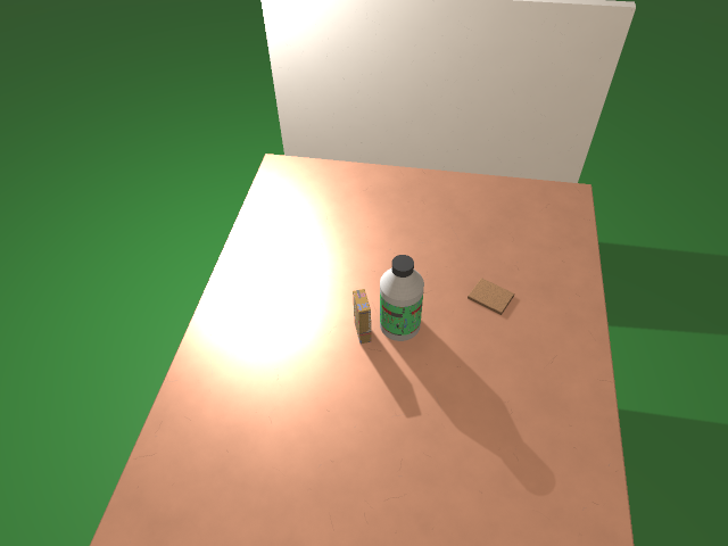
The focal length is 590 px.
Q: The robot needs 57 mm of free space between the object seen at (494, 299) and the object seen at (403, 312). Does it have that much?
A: yes
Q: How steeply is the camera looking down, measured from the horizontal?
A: approx. 49°
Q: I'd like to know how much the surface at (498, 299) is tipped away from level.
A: approx. 0°
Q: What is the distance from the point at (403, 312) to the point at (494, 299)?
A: approx. 174 mm
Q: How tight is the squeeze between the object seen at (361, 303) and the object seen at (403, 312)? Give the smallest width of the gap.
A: approx. 19 mm
